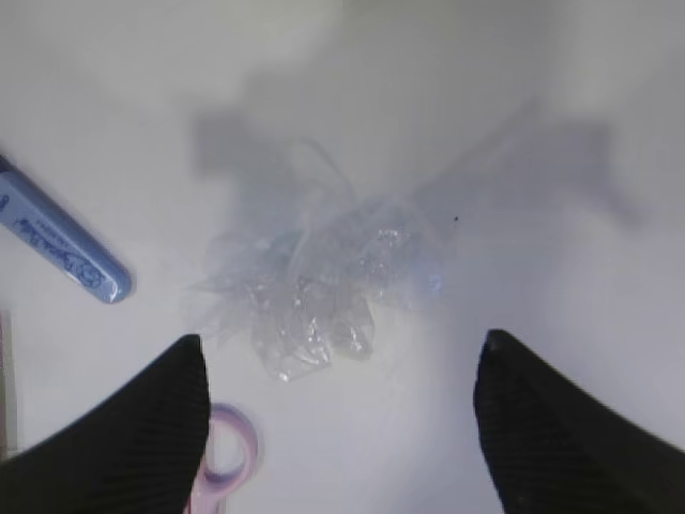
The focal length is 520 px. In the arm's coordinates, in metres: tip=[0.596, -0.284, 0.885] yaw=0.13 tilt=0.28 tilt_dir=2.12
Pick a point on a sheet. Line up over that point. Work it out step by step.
Sheet: pixel (322, 283)
Where the gripper would land: (361, 263)
Offset right in the picture: about -0.016 m
Offset up in the picture: about -0.008 m
Picture right, in the arm's axes = (cos(yaw), sin(yaw)) = (cos(0.13), sin(0.13)) = (0.992, 0.130)
Picture up, in the arm's axes = (-sin(yaw), cos(yaw)) = (-0.130, 0.992)
Move = offset right * picture right + offset up * picture up = -0.016 * (0.992, 0.130) + (-0.008) * (-0.130, 0.992) = (-0.015, -0.010) m
Goal = tip + move = (0.596, -0.284) + (-0.015, -0.010) = (0.581, -0.294) m
Distance to move = sqrt((-0.015)^2 + (-0.010)^2) = 0.018 m
Lined up before moving (within 0.02 m)? 0.018 < 0.02, so yes
